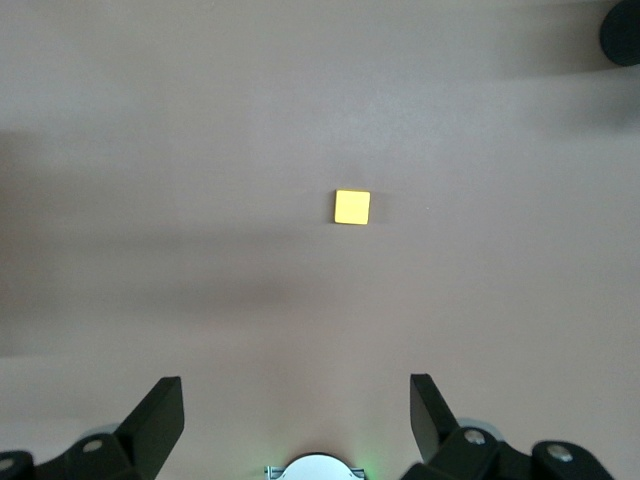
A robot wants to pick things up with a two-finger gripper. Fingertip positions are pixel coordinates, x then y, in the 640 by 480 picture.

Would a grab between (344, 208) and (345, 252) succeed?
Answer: No

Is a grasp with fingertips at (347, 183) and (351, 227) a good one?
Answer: Yes

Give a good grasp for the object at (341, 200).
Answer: [[328, 205], [372, 206]]

